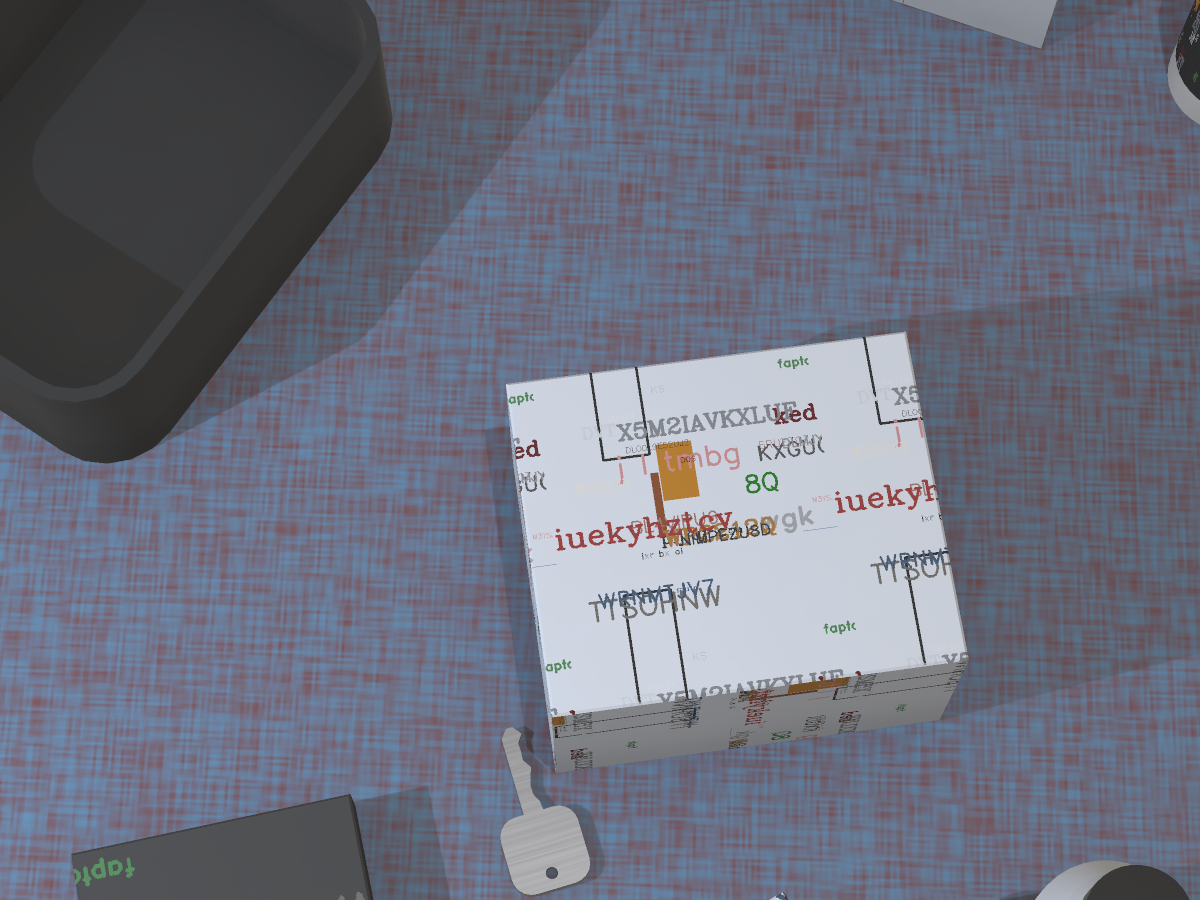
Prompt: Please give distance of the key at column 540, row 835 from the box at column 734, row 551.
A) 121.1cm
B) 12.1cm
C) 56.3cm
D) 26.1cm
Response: B

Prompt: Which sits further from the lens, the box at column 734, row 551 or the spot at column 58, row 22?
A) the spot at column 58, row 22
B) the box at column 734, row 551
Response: A

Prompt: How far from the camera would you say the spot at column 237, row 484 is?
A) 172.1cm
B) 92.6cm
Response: B

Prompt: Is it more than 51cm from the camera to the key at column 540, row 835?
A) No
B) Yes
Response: B

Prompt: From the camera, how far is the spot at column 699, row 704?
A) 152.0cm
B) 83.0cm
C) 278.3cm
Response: B

